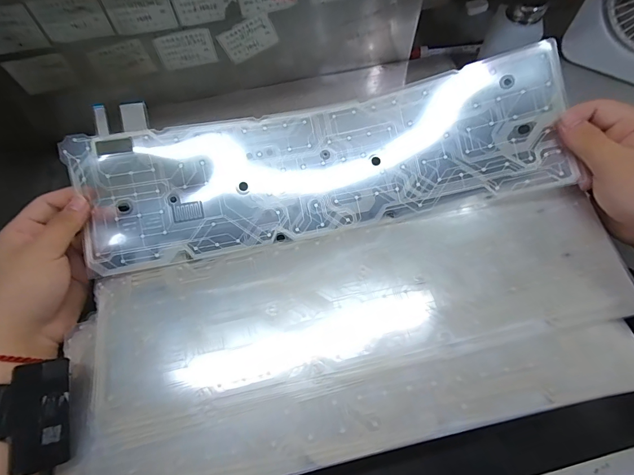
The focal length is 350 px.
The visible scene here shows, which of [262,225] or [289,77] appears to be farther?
[289,77]

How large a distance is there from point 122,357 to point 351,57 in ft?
1.321

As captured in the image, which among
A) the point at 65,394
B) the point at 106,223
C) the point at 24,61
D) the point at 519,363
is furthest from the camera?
the point at 24,61

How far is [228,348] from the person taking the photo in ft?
0.903

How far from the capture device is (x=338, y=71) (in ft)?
1.437

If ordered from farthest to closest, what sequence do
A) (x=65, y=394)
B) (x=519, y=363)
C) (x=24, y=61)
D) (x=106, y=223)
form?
(x=24, y=61), (x=106, y=223), (x=519, y=363), (x=65, y=394)

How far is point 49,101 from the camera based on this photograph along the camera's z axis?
0.422 m

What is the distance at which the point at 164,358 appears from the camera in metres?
0.270

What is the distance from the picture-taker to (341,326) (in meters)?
0.280

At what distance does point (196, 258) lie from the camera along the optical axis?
31.1 centimetres

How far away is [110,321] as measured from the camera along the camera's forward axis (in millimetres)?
284

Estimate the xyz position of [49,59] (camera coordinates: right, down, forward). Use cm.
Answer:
(-27.8, -18.5, 36.0)

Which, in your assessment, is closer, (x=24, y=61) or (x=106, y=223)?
(x=106, y=223)

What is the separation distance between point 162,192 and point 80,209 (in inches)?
2.61

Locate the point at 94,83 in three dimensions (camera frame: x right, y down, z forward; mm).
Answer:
(-254, -175, 395)

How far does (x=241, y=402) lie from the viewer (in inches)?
10.12

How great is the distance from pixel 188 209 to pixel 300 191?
103 millimetres

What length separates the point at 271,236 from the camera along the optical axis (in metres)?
0.317

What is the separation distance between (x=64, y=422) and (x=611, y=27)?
0.698 m

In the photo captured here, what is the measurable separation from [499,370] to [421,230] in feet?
0.412

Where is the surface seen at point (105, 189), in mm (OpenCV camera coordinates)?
(-187, -42, 305)

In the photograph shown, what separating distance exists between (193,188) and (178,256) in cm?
6.4
